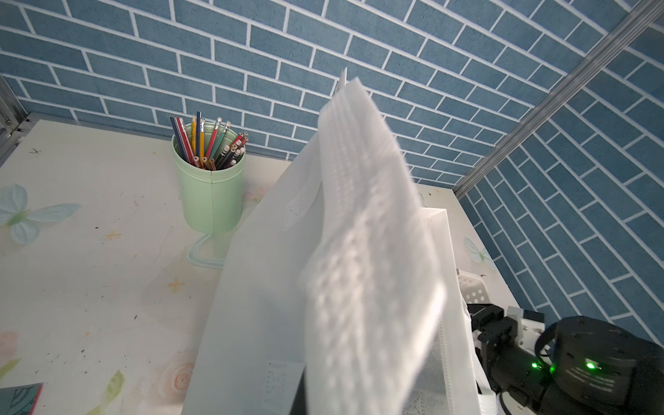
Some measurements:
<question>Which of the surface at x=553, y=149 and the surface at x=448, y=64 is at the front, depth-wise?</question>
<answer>The surface at x=448, y=64 is in front.</answer>
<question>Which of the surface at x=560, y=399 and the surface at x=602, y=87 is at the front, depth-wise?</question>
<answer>The surface at x=560, y=399 is in front.</answer>
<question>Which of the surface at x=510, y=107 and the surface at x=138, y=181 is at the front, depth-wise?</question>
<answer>The surface at x=138, y=181 is in front.</answer>
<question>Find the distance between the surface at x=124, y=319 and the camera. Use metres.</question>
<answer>It's 0.33 m away.</answer>
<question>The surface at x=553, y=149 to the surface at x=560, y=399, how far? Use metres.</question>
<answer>Straight line: 0.66 m.</answer>
